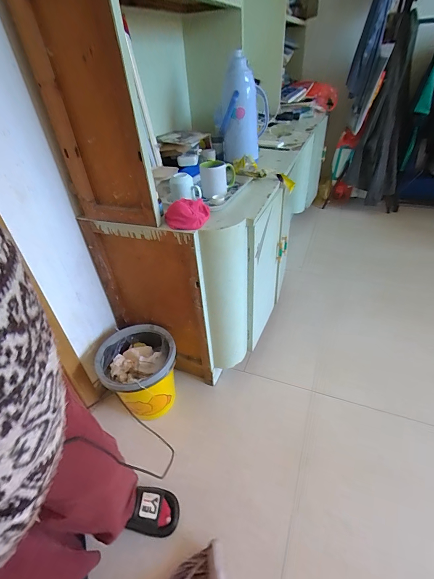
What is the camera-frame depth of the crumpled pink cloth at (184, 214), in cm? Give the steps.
Opposite edges: (164, 215), (210, 215)
True size across the view ~ 12.8 cm
Apparent size = 210 - 164 = 46 px
Focal length ~ 300 px
Distance from the camera = focal length * true size / apparent size = 300 * 12.8 / 46 = 83.5 cm
